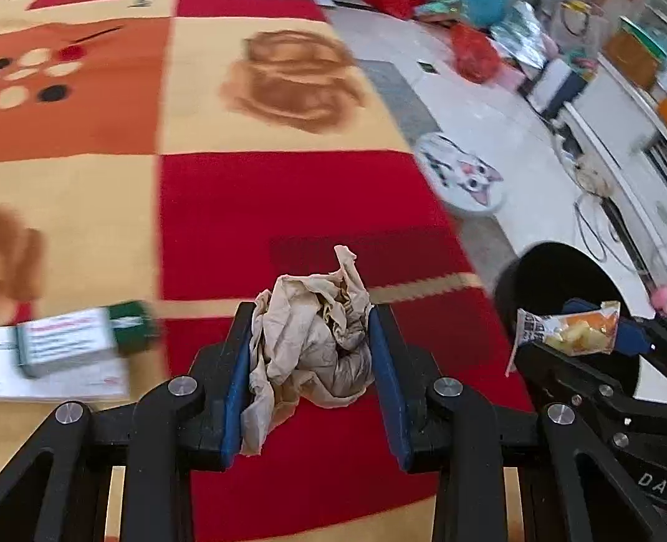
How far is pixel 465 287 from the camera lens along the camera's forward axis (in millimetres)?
282

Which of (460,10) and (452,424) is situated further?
(460,10)

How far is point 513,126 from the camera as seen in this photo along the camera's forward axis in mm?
1439

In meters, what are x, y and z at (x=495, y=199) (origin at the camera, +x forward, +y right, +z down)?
(0.860, 0.394, -0.162)

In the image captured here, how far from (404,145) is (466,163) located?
62.2 centimetres

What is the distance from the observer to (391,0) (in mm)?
1658

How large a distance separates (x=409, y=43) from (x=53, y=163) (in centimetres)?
177.3

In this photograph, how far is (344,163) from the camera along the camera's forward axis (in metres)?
0.311

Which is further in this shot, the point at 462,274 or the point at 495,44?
the point at 495,44

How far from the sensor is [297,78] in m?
0.358

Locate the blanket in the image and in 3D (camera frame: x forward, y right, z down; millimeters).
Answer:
[69, 191], at (226, -190, -52)

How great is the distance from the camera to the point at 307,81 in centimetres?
36.0

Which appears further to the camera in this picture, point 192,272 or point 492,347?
point 492,347

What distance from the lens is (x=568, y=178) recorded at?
1.358 metres

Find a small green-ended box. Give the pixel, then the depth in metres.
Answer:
(81, 337), 0.152 metres

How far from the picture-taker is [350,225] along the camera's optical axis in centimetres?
28.0

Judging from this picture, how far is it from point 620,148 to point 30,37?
187.5 centimetres

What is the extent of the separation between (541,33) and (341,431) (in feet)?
6.814

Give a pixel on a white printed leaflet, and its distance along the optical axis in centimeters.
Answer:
[25, 375], 14.1 centimeters

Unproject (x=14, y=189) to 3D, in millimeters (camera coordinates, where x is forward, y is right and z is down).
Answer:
(211, -240, -53)
